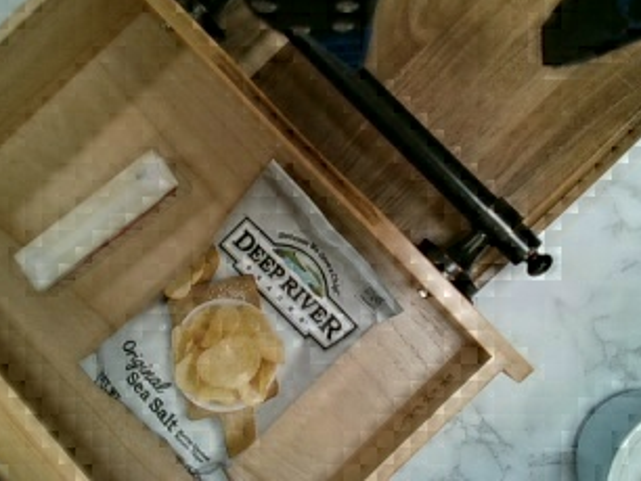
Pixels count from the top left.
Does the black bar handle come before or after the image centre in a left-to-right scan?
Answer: After.
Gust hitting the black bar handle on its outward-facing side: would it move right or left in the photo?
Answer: Left.
